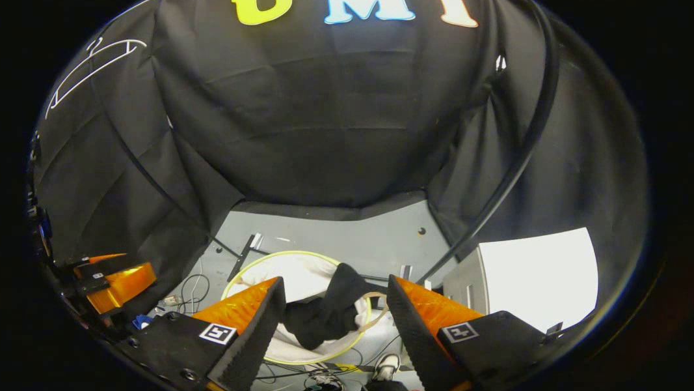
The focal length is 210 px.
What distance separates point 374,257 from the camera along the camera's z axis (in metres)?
0.983

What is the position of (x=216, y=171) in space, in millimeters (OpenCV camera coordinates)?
(-683, -142, 941)

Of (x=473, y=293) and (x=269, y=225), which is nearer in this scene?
(x=473, y=293)

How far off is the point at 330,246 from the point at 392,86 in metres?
0.884

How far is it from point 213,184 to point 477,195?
1.377 m

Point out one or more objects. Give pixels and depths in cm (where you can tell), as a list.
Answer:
- grey floor (360, 238): 106.4 cm
- bare white wire hanger (93, 72)
- hamper (298, 274)
- white cabinet (536, 274)

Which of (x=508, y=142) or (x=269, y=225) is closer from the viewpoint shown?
(x=508, y=142)

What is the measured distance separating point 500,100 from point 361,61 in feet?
1.931

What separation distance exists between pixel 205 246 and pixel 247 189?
21.22 inches

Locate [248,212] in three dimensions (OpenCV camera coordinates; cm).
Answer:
(-61.6, 11.9, 119.8)

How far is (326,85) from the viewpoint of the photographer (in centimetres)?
66.7

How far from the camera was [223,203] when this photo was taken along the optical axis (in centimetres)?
109.6

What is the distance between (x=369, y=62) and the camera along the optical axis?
60.2 centimetres

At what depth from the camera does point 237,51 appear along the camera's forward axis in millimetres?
529

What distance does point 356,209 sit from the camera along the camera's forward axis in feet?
3.808

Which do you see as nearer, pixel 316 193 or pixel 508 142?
pixel 508 142

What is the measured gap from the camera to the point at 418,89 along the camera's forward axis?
0.670 metres

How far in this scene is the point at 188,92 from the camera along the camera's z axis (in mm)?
591
